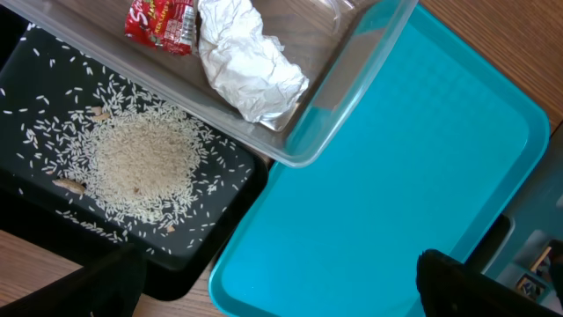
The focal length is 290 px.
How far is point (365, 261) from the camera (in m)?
0.378
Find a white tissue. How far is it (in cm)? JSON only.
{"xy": [260, 83], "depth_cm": 25.7}
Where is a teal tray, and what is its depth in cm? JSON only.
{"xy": [405, 190], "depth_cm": 36.4}
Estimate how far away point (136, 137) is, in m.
0.290
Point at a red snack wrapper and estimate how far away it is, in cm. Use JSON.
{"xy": [161, 18], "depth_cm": 25.6}
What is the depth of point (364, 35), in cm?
25.9
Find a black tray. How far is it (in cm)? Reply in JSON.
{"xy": [32, 77], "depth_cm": 26.3}
